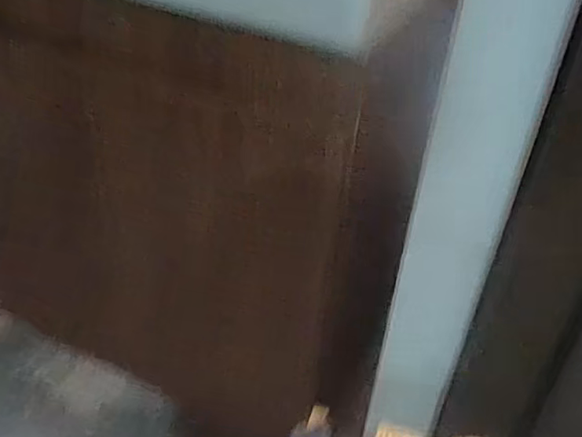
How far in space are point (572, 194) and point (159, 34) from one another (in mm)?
388

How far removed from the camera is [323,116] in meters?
0.490

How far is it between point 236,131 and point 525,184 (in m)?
0.311

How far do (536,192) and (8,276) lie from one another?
0.842 meters

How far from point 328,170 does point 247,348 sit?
432 mm

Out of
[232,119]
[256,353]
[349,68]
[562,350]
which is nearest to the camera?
[562,350]

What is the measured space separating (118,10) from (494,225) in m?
0.384

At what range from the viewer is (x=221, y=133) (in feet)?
1.809

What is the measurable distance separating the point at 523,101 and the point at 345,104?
21.5cm

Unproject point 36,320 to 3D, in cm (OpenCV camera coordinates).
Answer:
(-41.5, 16.4, 98.9)

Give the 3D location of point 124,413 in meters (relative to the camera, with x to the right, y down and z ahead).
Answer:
(-0.290, 0.342, 1.066)

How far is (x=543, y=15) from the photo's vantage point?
0.815 feet

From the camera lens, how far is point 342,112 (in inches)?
18.83

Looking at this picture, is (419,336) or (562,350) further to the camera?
(419,336)

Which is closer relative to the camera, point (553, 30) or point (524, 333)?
point (553, 30)

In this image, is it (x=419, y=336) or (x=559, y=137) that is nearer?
(x=559, y=137)

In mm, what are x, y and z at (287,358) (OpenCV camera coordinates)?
(-1, 190, 808)

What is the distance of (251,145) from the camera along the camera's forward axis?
1.780ft

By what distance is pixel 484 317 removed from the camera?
0.349 m

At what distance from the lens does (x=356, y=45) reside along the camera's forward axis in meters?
0.442

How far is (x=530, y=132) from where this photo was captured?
0.279m

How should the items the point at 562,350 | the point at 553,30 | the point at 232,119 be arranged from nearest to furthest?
the point at 553,30 < the point at 562,350 < the point at 232,119

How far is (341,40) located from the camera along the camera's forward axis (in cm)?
44.7
